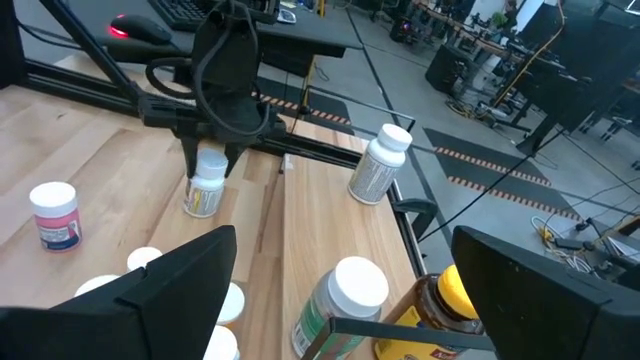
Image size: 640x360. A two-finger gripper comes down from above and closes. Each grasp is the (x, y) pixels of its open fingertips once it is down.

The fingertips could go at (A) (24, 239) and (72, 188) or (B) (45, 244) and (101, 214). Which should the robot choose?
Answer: A

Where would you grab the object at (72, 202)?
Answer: [[21, 219], [89, 207]]

